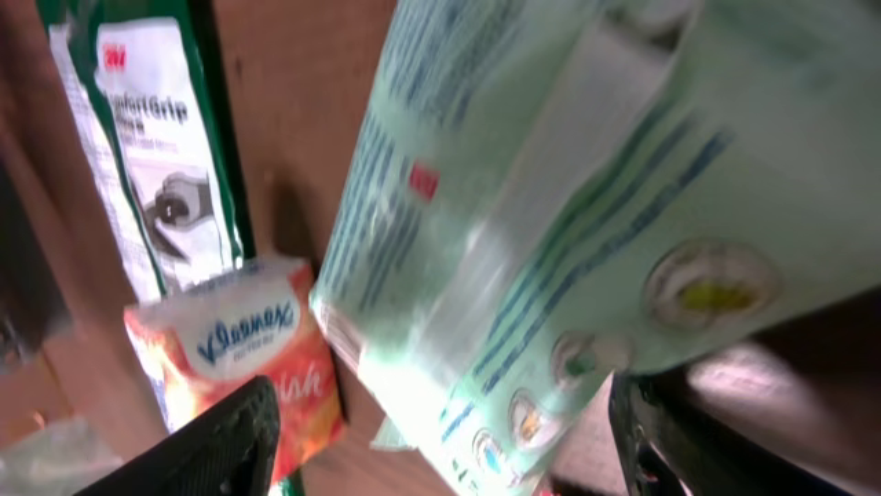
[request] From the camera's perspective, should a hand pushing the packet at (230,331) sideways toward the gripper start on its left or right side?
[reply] left
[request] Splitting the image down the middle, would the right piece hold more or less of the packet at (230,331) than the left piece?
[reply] less
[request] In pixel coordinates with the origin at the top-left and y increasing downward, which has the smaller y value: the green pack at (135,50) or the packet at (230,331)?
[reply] the green pack
